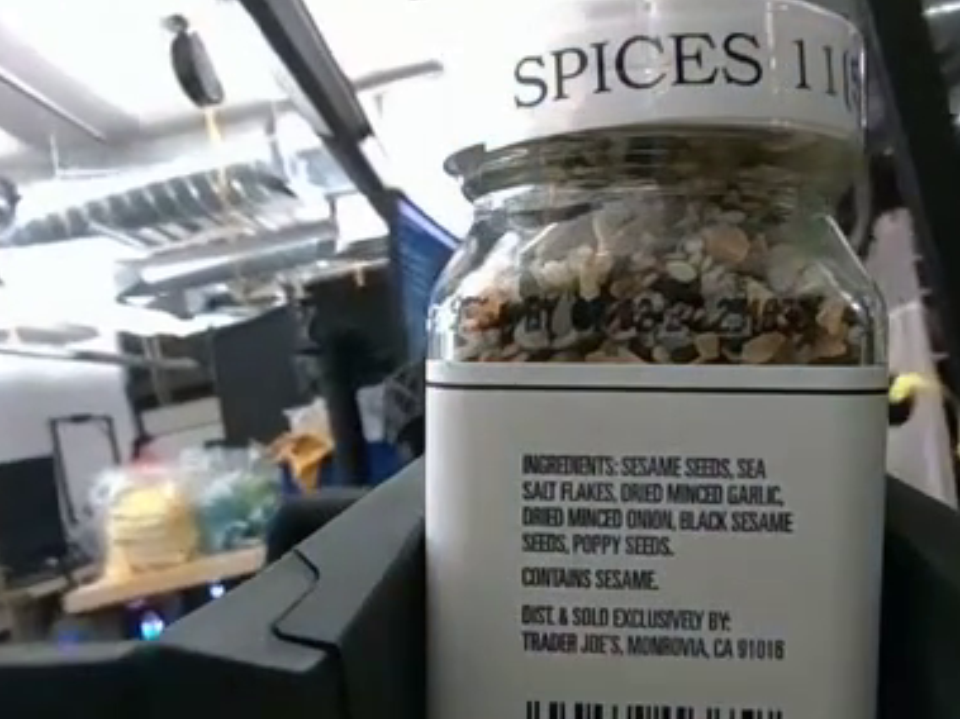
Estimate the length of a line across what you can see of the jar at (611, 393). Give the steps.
True size ≈ 4.4 cm
Edges: (426, 393), (887, 393)
Apparent size = 887 - 426 = 461 px
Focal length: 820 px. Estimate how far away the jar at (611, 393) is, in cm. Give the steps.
Depth = focal length × true size / apparent size = 820 × 4.4 / 461 = 7.8 cm
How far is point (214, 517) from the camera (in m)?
2.133
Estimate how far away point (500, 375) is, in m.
0.076
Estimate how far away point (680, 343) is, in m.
0.075
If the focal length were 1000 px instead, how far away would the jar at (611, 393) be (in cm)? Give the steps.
Depth = focal length × true size / apparent size = 1000 × 4.4 / 461 = 9.5 cm
